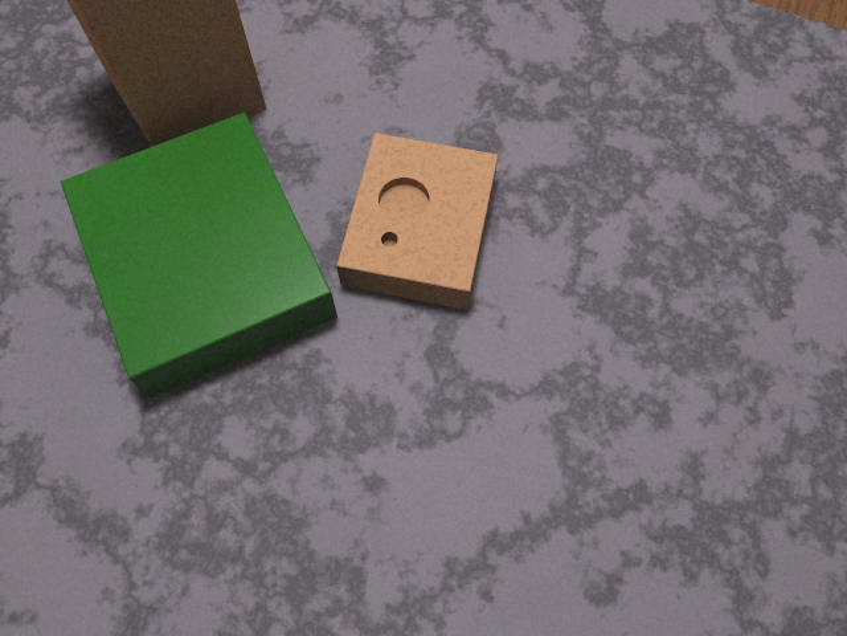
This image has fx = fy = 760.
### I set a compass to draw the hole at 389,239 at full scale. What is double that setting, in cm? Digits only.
1.0

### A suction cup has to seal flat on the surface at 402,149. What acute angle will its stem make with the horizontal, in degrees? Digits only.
90

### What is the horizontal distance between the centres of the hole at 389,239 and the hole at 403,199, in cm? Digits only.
2.8

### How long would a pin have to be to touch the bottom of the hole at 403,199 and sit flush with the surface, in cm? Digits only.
0.8

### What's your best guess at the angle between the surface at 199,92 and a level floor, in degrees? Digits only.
90

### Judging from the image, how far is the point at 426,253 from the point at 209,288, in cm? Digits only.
12.1

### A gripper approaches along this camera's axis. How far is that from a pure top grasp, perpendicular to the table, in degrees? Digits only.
23

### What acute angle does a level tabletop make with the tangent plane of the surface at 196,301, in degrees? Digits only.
0

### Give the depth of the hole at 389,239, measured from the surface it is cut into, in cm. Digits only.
0.9

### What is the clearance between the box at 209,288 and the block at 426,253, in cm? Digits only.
1.0

